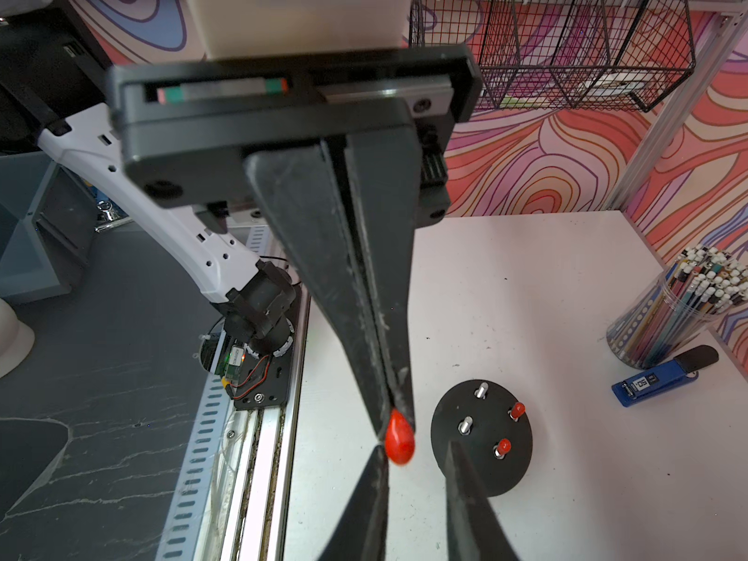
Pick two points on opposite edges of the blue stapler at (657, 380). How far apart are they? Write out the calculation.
Actual span ≈ 15.9 cm
Edges: (618, 399), (717, 353)
Span in pixels = √((717 - 618)² + (399 - 353)²) = 109 px
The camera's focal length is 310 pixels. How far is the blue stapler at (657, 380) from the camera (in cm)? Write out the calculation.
Distance = focal length · actual span / span in pixels = 310 · 15.9 / 109 = 45.2 cm
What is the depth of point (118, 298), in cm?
52.8
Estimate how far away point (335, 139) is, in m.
0.088
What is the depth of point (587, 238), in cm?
69.8
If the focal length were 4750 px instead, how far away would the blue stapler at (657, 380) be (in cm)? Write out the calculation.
Distance = focal length · actual span / span in pixels = 4750 · 15.9 / 109 = 692.9 cm
